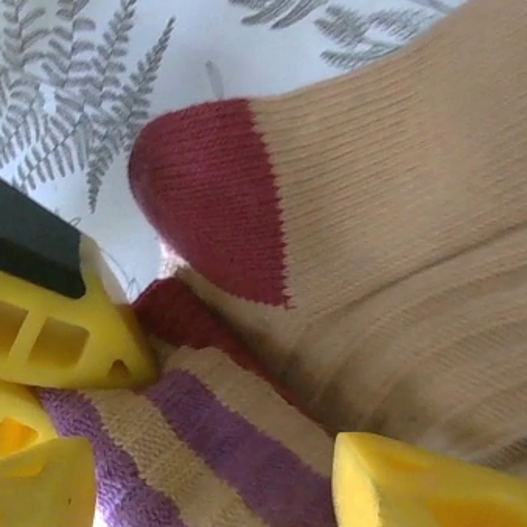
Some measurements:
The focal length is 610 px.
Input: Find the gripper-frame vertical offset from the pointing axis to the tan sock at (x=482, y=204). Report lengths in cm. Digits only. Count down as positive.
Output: -3.1
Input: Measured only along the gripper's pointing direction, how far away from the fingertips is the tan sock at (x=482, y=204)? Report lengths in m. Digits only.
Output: 0.029
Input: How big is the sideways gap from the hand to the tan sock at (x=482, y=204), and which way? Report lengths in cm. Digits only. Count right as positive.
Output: 4.8
